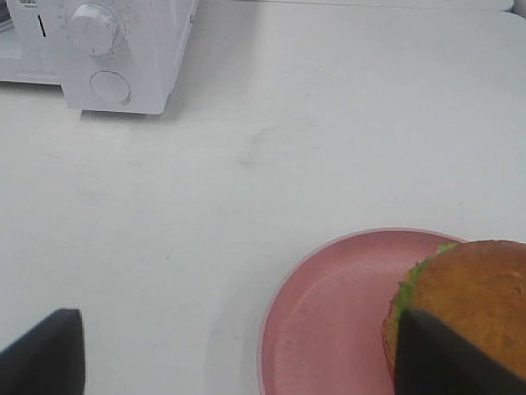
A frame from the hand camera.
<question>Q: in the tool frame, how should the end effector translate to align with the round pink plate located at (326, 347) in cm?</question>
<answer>6.2 centimetres to the right / 15.4 centimetres down</answer>
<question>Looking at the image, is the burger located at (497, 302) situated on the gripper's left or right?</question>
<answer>right</answer>
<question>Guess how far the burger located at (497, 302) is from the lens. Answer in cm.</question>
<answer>approximately 29.9 centimetres</answer>
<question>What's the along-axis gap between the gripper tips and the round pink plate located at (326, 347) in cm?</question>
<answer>approximately 21.4 centimetres</answer>
